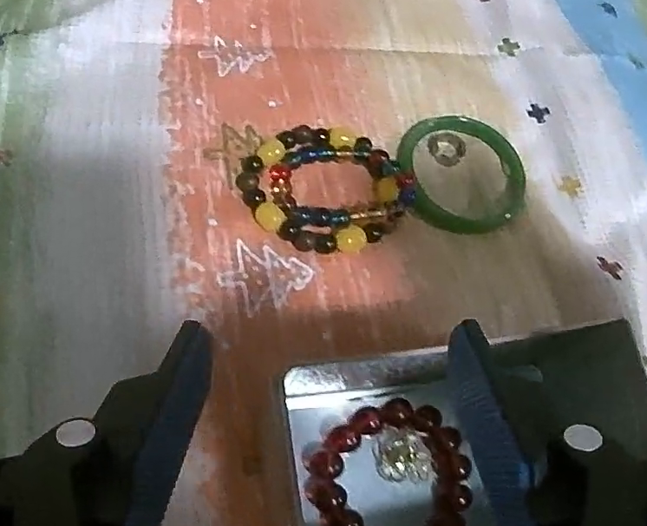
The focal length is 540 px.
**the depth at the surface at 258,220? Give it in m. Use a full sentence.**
The estimated depth of the surface at 258,220 from the camera is 0.249 m.

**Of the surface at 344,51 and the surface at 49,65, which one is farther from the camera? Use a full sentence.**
Out of the surface at 49,65 and the surface at 344,51, the one further from the camera is the surface at 344,51.

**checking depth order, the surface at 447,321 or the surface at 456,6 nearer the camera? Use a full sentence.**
When the surface at 447,321 and the surface at 456,6 are compared by distance to the camera, the closer is the surface at 447,321.

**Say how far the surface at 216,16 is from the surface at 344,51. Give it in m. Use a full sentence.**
A string stretched from the surface at 216,16 to the surface at 344,51 would measure 0.083 m.

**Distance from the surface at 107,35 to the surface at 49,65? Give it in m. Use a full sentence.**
Going straight from the surface at 49,65 to the surface at 107,35 covers 0.040 m.

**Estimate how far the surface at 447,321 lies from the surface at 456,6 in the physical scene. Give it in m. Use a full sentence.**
The segment joining the surface at 456,6 and the surface at 447,321 has a length of 0.239 m.

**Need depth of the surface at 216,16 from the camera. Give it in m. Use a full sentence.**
The depth of the surface at 216,16 is 0.297 m.

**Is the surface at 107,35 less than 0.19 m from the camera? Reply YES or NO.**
NO

